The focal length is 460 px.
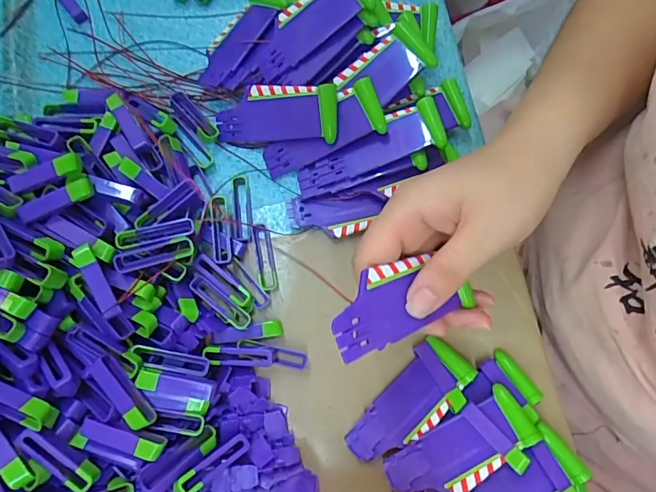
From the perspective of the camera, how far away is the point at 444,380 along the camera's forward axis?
29.1 cm

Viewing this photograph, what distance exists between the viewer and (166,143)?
0.315 m

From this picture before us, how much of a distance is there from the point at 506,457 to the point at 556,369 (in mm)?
127

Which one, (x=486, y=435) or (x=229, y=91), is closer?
(x=486, y=435)

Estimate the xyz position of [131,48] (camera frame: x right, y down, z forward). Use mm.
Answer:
(-148, -149, 345)

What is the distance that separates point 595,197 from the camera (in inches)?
12.26

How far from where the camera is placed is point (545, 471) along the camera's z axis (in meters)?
0.277

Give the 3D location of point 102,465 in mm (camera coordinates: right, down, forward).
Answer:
(-127, 123, 257)

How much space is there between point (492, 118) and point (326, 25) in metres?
0.297

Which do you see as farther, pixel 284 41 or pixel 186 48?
pixel 186 48

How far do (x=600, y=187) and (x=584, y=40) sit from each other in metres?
0.096

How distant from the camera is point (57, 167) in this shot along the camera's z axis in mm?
269

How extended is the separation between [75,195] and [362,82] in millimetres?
192

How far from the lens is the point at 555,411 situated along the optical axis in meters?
0.305

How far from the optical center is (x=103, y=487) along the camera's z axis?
0.254m

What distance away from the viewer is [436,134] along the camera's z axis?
0.305 m

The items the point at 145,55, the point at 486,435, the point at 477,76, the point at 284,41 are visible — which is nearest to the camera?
the point at 486,435

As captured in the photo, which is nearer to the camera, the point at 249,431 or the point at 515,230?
the point at 515,230

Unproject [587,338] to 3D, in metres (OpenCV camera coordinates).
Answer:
(0.171, 0.061, 0.300)

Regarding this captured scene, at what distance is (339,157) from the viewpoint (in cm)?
31.7

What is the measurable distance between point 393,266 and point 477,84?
635mm

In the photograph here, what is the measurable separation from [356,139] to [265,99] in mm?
69

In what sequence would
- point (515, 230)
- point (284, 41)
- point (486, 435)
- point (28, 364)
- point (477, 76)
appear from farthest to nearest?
point (477, 76) → point (284, 41) → point (486, 435) → point (28, 364) → point (515, 230)
